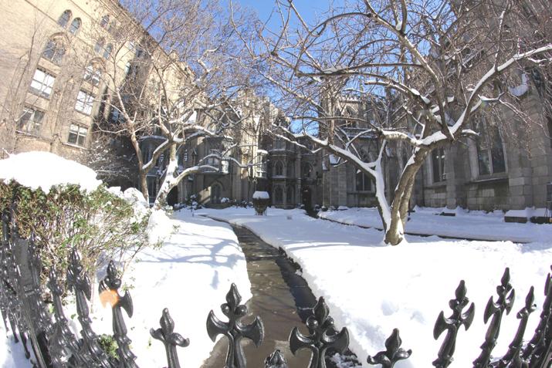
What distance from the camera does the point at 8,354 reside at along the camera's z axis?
2.42 meters

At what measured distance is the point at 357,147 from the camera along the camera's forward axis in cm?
2527

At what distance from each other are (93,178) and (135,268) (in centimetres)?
229

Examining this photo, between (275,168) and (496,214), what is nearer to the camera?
(496,214)

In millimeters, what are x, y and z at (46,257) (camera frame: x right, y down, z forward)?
(-2925, 936, 3828)

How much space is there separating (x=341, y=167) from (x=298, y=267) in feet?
60.9

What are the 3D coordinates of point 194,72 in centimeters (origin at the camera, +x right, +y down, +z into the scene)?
(-386, -533, 1430)

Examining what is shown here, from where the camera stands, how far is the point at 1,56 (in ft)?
63.2

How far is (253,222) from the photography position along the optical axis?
18.5 meters

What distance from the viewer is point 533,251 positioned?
6.36 metres

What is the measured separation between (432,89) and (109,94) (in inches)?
503

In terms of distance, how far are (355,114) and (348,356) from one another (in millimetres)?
15137

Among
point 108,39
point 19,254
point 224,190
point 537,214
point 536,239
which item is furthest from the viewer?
point 224,190

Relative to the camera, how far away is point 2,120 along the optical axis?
13.0 meters

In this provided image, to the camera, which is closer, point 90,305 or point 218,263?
point 90,305

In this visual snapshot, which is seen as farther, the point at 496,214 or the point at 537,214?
the point at 496,214

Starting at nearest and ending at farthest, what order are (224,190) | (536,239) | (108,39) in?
(536,239) → (108,39) → (224,190)

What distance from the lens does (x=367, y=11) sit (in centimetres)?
658

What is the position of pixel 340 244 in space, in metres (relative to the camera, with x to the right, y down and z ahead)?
(1.96, 1.86, 9.16)

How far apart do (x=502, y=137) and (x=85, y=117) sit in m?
32.0

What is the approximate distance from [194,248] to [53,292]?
22.2 feet

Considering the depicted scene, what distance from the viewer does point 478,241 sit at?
8.98 metres

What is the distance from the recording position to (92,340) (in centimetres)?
156
